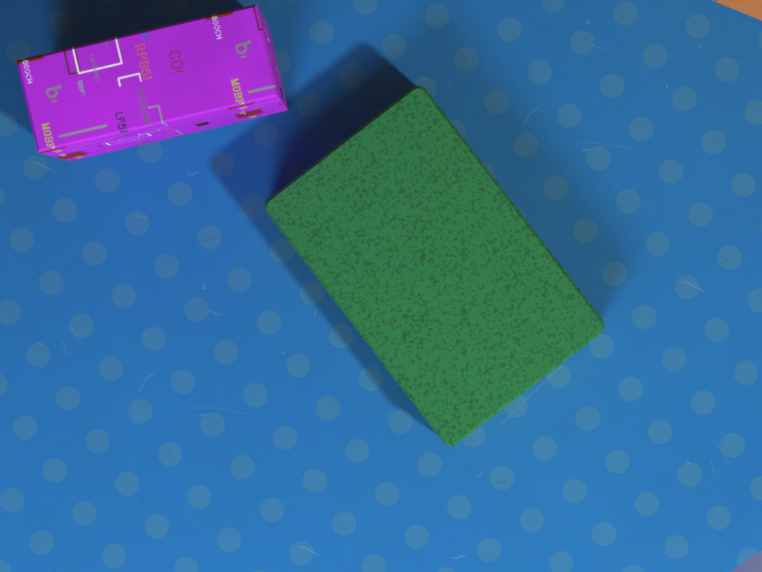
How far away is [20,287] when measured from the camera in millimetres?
924

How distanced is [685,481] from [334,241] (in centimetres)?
15.0

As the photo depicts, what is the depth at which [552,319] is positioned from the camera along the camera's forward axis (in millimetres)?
898

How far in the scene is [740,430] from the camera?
924 mm

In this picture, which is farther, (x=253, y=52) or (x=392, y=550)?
(x=392, y=550)

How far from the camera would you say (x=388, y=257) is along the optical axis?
0.898 metres

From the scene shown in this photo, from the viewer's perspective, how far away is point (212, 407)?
0.924 m

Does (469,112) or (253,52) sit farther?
(469,112)

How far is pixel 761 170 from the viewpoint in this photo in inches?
36.34

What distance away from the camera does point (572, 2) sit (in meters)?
0.922

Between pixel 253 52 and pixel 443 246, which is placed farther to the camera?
pixel 443 246

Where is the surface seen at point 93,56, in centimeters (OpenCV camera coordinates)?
(-9.0, -7.2, 83.2)

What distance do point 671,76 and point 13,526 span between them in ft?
0.911

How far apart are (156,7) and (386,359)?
147 millimetres

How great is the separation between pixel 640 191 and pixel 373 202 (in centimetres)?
9.6

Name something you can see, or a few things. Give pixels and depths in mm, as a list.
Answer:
- sponge (434, 265): 898 mm

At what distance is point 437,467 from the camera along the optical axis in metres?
0.925

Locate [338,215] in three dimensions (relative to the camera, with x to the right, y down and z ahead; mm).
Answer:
(-14, -24, 898)
